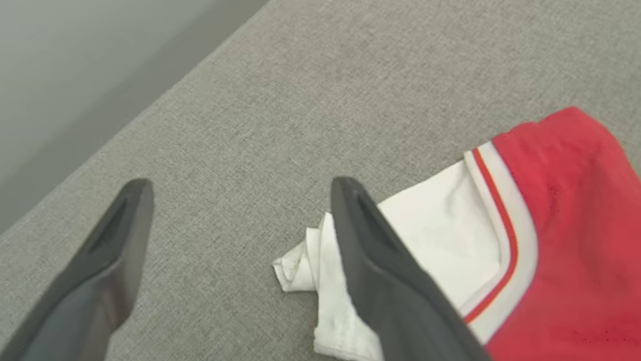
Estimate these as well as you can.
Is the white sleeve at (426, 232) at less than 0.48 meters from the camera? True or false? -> True
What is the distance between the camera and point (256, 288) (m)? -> 0.235 meters
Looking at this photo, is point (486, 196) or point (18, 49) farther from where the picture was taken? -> Point (18, 49)
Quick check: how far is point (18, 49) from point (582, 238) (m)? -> 0.448 meters
